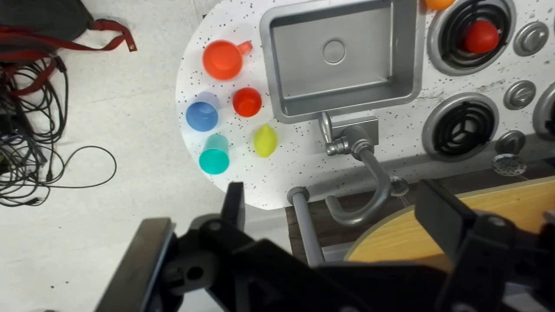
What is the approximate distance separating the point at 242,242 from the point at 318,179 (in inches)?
19.83

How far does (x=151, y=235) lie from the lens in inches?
4.10

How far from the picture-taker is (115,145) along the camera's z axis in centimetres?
114.6

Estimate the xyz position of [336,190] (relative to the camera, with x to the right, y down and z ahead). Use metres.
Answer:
(0.115, 0.066, 0.611)

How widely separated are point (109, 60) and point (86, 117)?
224mm

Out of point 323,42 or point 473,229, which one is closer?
point 473,229

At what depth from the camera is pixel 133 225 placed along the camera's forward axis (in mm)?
1308

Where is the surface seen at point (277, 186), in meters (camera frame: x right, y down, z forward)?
(0.002, 0.057, 0.597)

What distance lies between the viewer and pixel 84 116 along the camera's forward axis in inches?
43.01

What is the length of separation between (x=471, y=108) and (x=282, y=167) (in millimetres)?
338

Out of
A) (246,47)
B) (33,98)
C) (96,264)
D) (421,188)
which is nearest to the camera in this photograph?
(421,188)

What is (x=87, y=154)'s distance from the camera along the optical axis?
115.5 cm

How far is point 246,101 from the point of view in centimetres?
49.0

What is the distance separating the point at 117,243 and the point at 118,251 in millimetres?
48

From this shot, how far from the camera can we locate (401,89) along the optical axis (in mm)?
549

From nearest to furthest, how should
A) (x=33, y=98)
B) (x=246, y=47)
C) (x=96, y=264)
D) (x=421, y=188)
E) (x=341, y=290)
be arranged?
(x=341, y=290)
(x=421, y=188)
(x=246, y=47)
(x=33, y=98)
(x=96, y=264)

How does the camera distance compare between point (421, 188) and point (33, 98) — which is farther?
point (33, 98)

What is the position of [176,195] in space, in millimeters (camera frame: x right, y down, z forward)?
(-396, 155, 1255)

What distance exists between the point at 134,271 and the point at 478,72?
599 millimetres

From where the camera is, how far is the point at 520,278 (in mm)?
115

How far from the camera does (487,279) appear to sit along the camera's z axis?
8.1cm

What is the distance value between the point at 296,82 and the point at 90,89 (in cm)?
80.9

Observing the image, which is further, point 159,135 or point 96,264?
point 96,264
